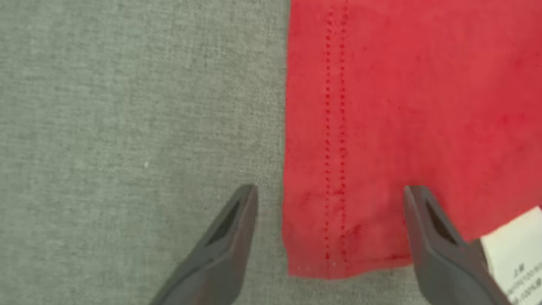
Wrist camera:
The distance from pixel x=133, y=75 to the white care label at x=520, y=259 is 128 mm.
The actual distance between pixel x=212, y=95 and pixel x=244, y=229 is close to 43 mm.
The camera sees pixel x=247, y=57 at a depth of 115 mm.
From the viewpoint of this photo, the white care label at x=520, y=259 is 102 mm away.
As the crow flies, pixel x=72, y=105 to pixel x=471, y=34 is 125 mm.
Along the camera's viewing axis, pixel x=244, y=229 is 92 mm out.
